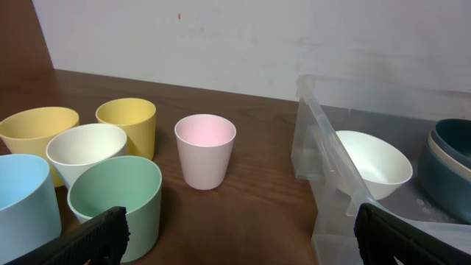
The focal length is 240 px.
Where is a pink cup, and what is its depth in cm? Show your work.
Location: (204, 131)
Edges: (190, 185), (209, 115)
Apparent size = sqrt((209 - 190)^2 + (185 - 115)^2) = 73 px
Physical size ≈ 10.0 cm
Depth = focal length * physical size / apparent size = 240 * 10.0 / 73 = 32.9 cm
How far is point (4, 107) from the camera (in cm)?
46.2
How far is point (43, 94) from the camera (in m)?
0.520
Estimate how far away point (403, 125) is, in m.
0.387
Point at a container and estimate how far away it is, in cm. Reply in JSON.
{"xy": [393, 111], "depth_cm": 37.6}
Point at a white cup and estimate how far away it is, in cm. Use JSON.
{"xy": [92, 143], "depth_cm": 29.1}
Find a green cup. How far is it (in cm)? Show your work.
Location: (120, 182)
Edges: (91, 168), (157, 231)
Apparent size = sqrt((157 - 91)^2 + (231 - 168)^2) = 91 px
Physical size ≈ 9.1 cm
Depth = focal length * physical size / apparent size = 240 * 9.1 / 91 = 24.0 cm
